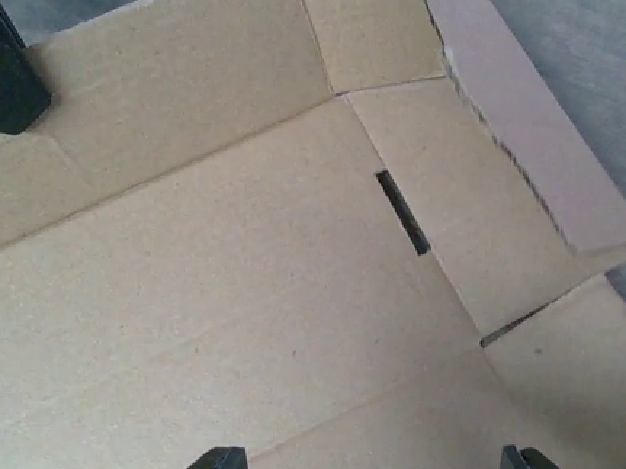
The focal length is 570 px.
Depth of pixel (x=536, y=39) from the viewer?
Options: 9.7 centimeters | 20.3 centimeters
20.3 centimeters
Depth of pixel (x=604, y=19) from the viewer?
Options: 12.9 centimeters | 20.2 centimeters
20.2 centimeters
Depth of pixel (x=562, y=282) from the viewer?
Options: 57.4 centimeters | 15.8 centimeters | 30.1 centimeters
15.8 centimeters
Depth of pixel (x=0, y=230) from the viewer?
Options: 18.2 centimeters | 11.5 centimeters
18.2 centimeters
Depth of pixel (x=205, y=60) from the viewer?
Options: 5.9 centimeters | 16.9 centimeters | 3.5 centimeters | 10.0 centimeters
16.9 centimeters
Depth of pixel (x=360, y=45) from the viewer?
Options: 18.1 centimeters | 37.8 centimeters
18.1 centimeters
Estimate the camera's range to pixel (x=86, y=173).
Options: 11.7 centimeters | 18.1 centimeters
18.1 centimeters
Estimate the true distance between pixel (x=0, y=230) and pixel (x=536, y=39).
Options: 36.7 centimeters | 19.0 centimeters
19.0 centimeters
